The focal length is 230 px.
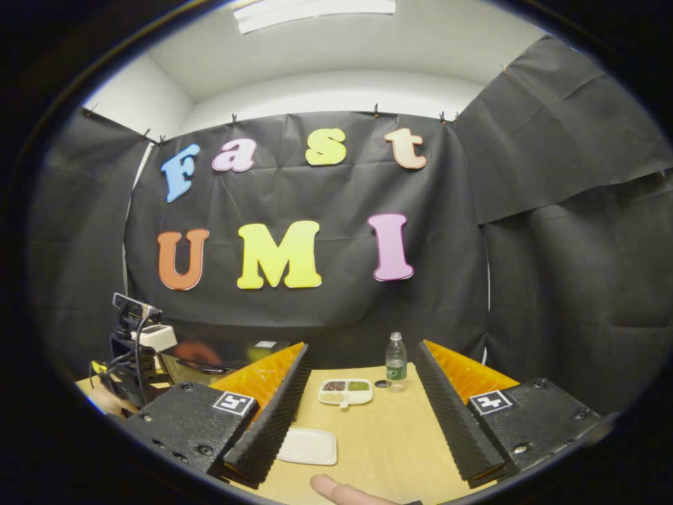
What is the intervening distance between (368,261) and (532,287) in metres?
0.68

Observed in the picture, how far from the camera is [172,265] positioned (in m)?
0.92

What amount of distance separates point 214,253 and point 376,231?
0.74m

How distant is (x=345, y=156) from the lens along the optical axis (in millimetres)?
1047

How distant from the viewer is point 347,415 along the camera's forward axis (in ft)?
1.50

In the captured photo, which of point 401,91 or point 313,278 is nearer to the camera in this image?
point 313,278

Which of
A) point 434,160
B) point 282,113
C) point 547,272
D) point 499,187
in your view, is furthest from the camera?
point 282,113

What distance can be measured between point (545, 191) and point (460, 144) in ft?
2.20

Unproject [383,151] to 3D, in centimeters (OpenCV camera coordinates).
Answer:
(22.7, -59.4, 103.4)

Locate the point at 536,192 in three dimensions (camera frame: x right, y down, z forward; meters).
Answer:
(0.701, -0.254, 0.534)

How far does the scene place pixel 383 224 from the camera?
0.95 metres

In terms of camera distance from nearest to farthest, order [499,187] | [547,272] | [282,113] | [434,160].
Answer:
[547,272] → [499,187] → [434,160] → [282,113]

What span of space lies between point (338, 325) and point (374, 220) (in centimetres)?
52.3

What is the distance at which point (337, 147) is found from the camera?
105.6 cm

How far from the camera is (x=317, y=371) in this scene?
0.77 metres

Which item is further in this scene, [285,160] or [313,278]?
[285,160]

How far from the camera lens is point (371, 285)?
0.90 m

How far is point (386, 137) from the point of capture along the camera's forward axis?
1.04 meters

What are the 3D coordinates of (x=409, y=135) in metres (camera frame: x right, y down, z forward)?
(0.385, -0.743, 1.041)

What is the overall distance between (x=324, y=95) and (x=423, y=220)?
1.23 m

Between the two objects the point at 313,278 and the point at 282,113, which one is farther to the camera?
the point at 282,113

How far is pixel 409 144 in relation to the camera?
1.03 meters

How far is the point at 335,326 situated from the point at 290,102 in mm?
1557
